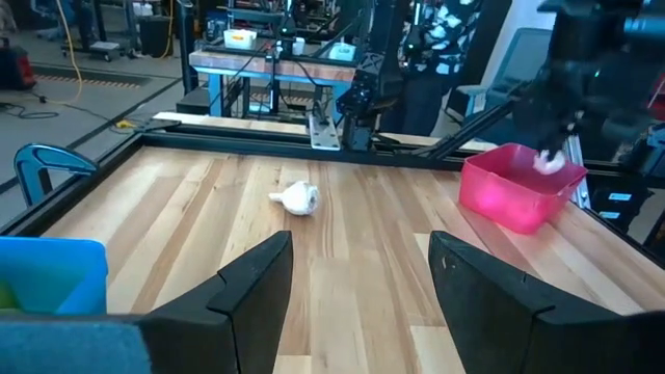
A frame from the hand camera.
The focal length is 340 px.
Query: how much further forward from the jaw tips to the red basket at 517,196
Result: 31.0 cm.
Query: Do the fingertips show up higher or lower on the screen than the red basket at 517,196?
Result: Lower.
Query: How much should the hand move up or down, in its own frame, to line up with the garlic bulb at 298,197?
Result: 9.4 cm down.
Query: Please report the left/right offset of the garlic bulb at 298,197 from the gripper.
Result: 5.5 cm to the left.
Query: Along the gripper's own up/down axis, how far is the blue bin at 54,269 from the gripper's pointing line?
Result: 8.5 cm down.
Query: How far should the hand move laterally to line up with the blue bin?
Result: 21.9 cm to the left.
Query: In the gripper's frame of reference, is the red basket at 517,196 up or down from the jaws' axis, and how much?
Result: 10.2 cm down.
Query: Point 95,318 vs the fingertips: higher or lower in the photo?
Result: Lower.
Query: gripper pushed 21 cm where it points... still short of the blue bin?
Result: No.
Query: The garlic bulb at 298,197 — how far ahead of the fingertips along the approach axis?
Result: 28.6 cm.
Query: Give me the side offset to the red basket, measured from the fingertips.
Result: 22.7 cm to the right.
